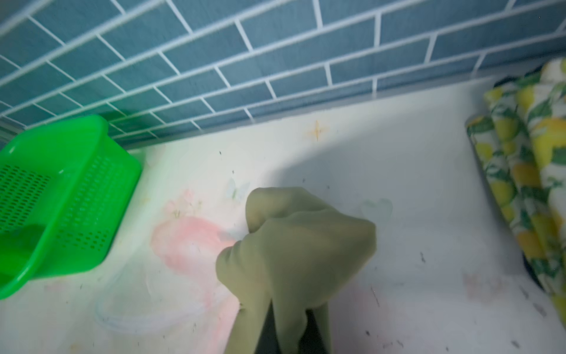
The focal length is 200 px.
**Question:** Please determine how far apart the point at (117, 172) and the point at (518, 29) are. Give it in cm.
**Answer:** 58.5 centimetres or so.

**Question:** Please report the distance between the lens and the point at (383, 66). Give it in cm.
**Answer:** 27.0 centimetres from the camera.

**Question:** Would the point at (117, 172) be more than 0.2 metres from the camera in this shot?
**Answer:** yes

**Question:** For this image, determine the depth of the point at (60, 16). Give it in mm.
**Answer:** 243 millimetres or so.

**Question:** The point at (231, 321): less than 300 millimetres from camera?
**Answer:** yes

